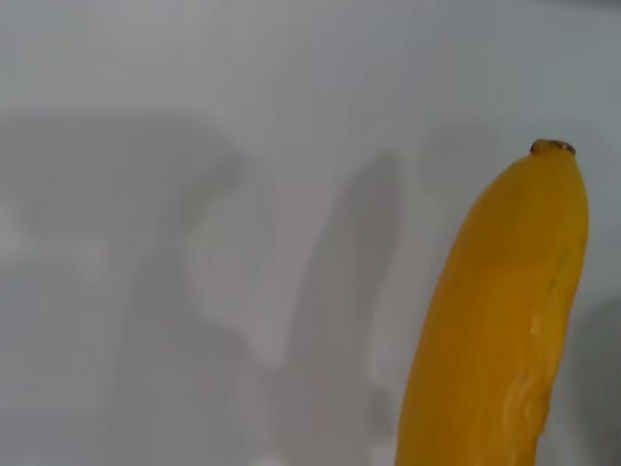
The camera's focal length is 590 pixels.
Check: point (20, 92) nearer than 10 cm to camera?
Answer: nope
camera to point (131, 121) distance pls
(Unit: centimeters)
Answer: approximately 27.0 cm
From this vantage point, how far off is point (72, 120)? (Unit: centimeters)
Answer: approximately 26.6 cm
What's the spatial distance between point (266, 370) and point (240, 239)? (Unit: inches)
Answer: approximately 2.5 in
